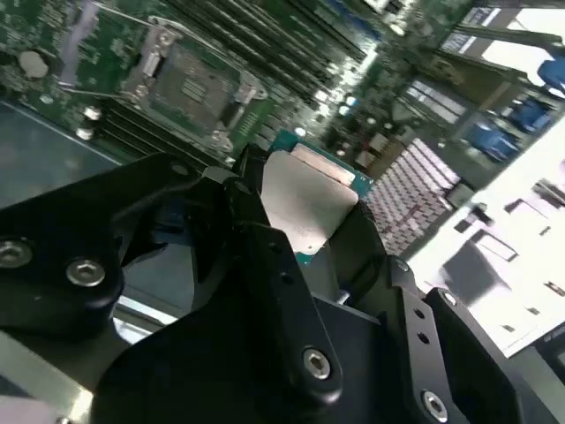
What's the range from the camera to the metal-framed socket at 191,87? (in cm)
Its depth is about 28.5 cm.
How far off is the cpu at 305,208 from whoever took this picture? (in cm)
About 15.1 cm from the camera.
How long would a straight line from the cpu at 305,208 to pixel 267,299 be? (in cm)
Around 8.2 cm, point to point.
Estimate depth: pixel 311,178. (in cm)
Its depth is about 14.4 cm.
Need depth of pixel 361,347 from the camera. (in cm)
Around 8.3 cm.
Is pixel 239,77 nearer than 14 cm to the camera or not? Answer yes or no.
no
How far is it from the metal-framed socket at 191,87 over to pixel 198,187? (in cm)
Close to 20.1 cm.
Pixel 352,176 is how far from the camera? (in cm)
Roughly 14.6 cm from the viewpoint.
